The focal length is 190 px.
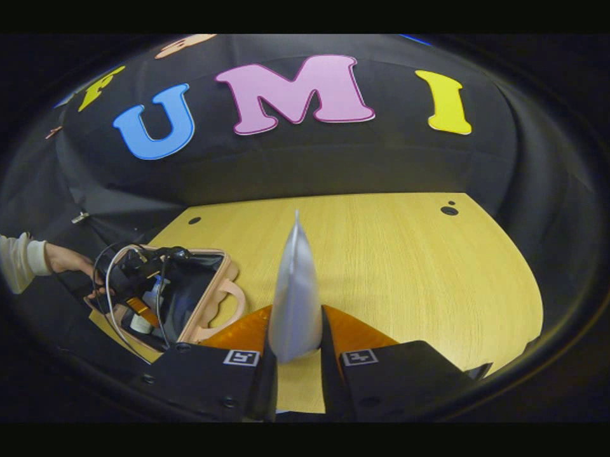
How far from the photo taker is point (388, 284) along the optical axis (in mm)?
329

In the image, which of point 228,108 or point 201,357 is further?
point 228,108

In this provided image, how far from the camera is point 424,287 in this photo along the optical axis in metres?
0.301

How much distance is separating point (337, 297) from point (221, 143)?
0.554m

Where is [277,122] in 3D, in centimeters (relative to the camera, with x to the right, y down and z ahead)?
(-6.7, -32.8, 43.3)

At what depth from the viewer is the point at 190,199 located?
2.188 ft

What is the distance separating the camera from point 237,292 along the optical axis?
320 mm

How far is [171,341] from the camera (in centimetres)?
23.5

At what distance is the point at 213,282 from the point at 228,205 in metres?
0.455

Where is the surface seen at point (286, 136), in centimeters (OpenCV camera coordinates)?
(-4.7, -29.2, 47.3)

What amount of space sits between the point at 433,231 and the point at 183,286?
25.77 inches

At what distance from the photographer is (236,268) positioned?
39.6 centimetres

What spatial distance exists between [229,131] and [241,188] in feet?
0.796

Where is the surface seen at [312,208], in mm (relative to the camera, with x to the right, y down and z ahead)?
(23, -71, 599)

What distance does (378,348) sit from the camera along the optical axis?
0.068m

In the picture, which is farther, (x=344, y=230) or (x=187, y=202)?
(x=187, y=202)

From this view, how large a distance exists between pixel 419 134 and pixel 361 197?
33.1 cm

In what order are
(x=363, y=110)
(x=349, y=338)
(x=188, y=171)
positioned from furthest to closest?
(x=188, y=171)
(x=363, y=110)
(x=349, y=338)

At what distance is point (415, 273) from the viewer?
334 mm

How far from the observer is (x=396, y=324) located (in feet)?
0.839

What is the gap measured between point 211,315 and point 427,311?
1.323 feet

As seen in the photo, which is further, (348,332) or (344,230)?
(344,230)

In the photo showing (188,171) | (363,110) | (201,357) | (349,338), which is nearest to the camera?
(201,357)
